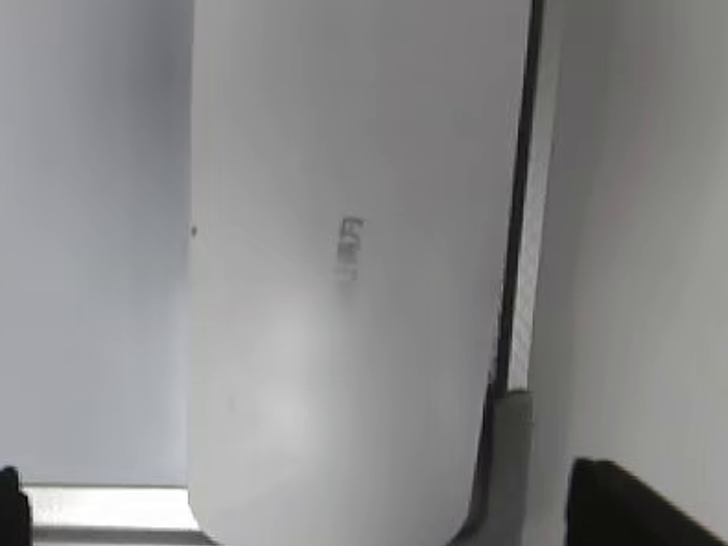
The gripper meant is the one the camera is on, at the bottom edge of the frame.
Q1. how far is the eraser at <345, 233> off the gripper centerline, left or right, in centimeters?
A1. 1.2 right

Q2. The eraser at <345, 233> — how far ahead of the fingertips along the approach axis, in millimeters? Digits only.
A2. 72

